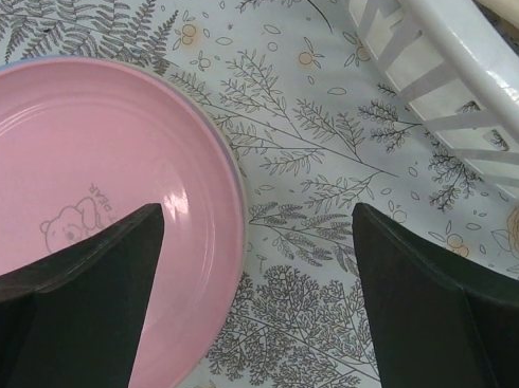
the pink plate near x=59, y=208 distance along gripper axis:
0.053 meters
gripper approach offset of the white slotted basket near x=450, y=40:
0.008 meters
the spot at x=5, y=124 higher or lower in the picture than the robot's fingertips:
higher
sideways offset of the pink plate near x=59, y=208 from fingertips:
0.117 meters left
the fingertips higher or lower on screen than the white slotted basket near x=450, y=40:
lower
